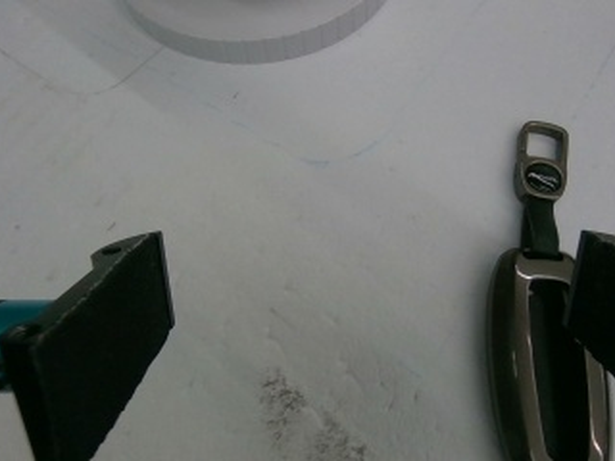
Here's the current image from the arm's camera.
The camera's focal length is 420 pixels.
Locate a white table with one point. (Use "null" if it's out of view.) (300,239)
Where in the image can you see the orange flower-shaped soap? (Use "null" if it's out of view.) null
Where in the image do you see a key fob, and how far from the camera (in millimeters)? (Use "null" if it's out of view.) (539,375), 143 mm
